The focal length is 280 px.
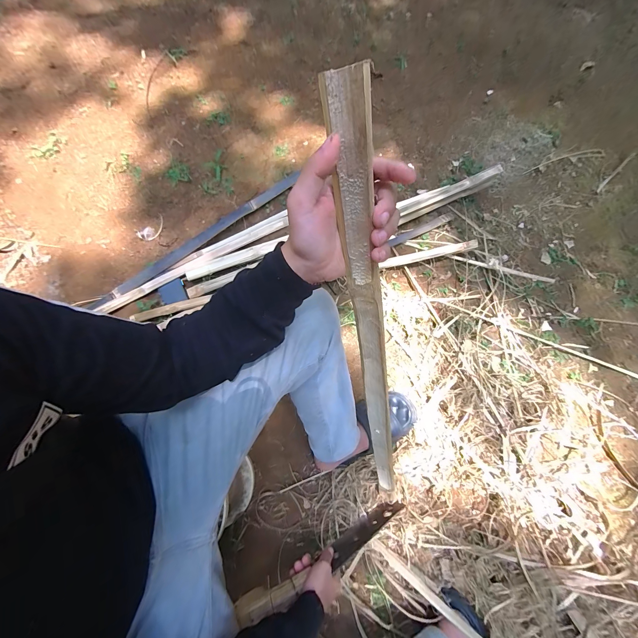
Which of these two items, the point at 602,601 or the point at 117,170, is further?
the point at 117,170

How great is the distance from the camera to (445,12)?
1.256 m

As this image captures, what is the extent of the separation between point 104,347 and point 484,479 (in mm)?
782

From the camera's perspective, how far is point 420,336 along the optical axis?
2.553 ft

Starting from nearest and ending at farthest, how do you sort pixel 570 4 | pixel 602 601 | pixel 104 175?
pixel 602 601 < pixel 104 175 < pixel 570 4

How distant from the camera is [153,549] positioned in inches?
13.34

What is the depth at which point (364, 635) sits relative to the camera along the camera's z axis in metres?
0.578

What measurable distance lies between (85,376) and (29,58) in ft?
6.132

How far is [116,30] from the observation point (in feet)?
4.020

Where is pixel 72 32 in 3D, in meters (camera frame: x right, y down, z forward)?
(-1.081, -1.257, 1.225)

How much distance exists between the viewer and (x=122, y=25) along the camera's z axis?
1.233m

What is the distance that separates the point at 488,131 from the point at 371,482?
1262 mm

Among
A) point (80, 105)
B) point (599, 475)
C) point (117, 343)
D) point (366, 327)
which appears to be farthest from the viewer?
point (80, 105)

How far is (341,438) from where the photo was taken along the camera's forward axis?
0.582m

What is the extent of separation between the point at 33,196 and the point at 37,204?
0.048 m

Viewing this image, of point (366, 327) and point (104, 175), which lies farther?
point (104, 175)

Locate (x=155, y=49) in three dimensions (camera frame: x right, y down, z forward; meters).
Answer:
(-0.702, -1.154, 1.196)

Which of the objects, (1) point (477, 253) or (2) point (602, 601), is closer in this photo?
(2) point (602, 601)

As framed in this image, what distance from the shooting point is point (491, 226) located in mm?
910

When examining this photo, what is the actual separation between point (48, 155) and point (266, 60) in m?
0.933

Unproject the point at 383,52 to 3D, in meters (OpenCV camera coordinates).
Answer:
(0.270, -1.119, 1.168)

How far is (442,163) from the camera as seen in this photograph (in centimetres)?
97.9

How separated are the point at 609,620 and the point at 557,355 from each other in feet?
1.791
